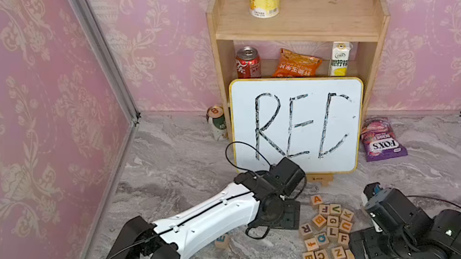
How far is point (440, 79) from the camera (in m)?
1.152
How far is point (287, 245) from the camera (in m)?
0.929
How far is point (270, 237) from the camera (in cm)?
94.5
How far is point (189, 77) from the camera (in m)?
1.151
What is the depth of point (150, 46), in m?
1.056
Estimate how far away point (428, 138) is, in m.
1.165
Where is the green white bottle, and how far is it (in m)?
(216, 116), 1.074 m
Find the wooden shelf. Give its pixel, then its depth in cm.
(362, 19), 84.2 cm
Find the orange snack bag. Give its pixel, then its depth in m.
(289, 64), 0.995 m
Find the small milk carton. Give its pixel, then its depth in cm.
(341, 52), 89.6 cm
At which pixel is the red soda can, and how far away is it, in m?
(247, 59), 0.912 m
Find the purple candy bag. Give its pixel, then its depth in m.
(380, 141), 1.108 m
